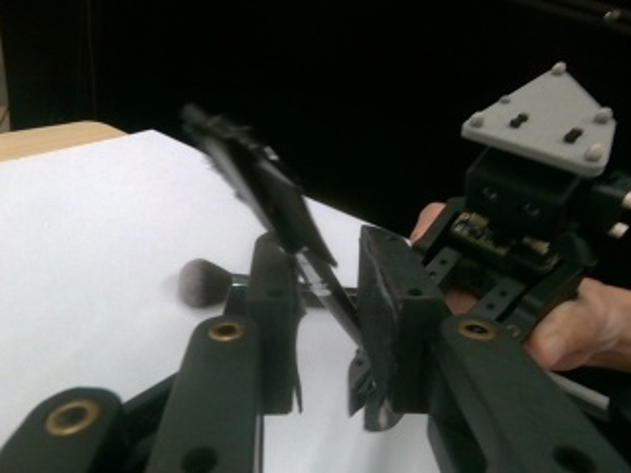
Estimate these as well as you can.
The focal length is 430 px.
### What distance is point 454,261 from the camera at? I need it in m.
Roughly 0.211 m.

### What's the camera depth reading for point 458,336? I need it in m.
Roughly 0.068 m.

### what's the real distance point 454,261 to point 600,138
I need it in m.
Roughly 0.076 m.

